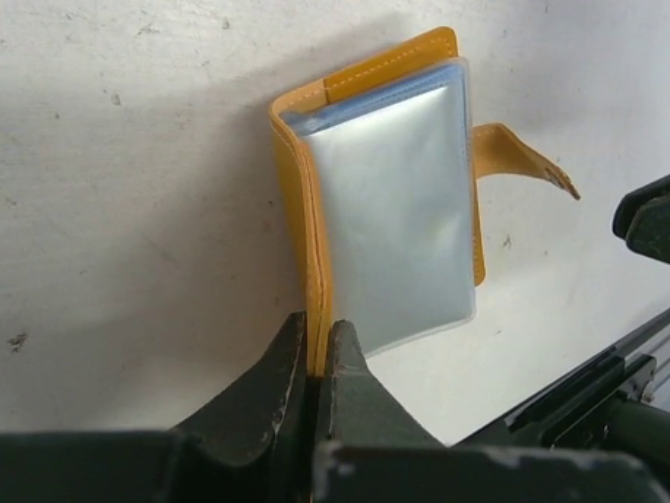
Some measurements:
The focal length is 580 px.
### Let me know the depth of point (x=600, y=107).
Somewhere near 34 centimetres.

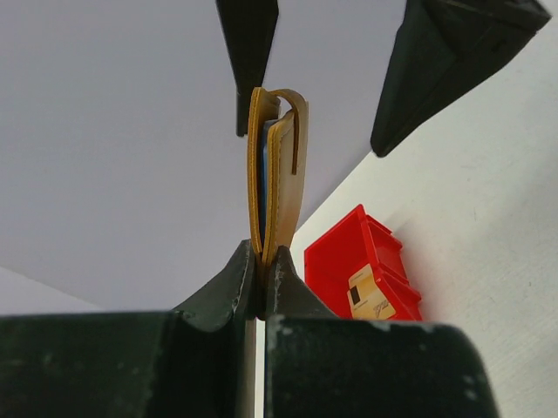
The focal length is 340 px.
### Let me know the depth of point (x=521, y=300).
Somewhere near 31 centimetres.

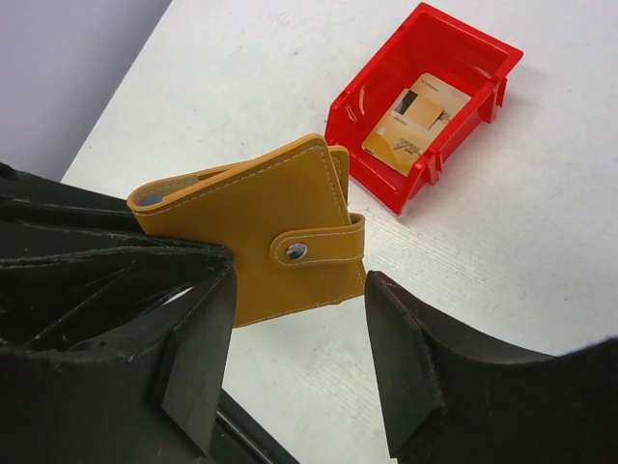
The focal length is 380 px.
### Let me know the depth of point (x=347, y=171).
Somewhere near 15 centimetres.

